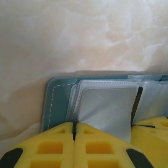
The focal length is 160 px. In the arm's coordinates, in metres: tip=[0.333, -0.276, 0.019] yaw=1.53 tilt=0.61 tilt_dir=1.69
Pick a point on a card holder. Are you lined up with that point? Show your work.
Card holder: at (55, 103)
Spot straight below the gripper: (68, 125)
Error right in the picture ~ -0.010 m
Error up in the picture ~ 0.020 m
Picture right, in the arm's axes = (cos(yaw), sin(yaw)) = (cos(1.53), sin(1.53)) = (0.041, 0.999)
Picture up, in the arm's axes = (-sin(yaw), cos(yaw)) = (-0.999, 0.041)
Move = error right * picture right + error up * picture up = -0.010 * (0.041, 0.999) + 0.020 * (-0.999, 0.041) = (-0.020, -0.009) m
New position = tip + move = (0.333, -0.276) + (-0.020, -0.009) = (0.313, -0.285) m
Distance to move = sqrt((-0.020)**2 + (-0.009)**2) = 0.022 m
Lined up (within 0.02 m)? 0.022 >= 0.02, so no
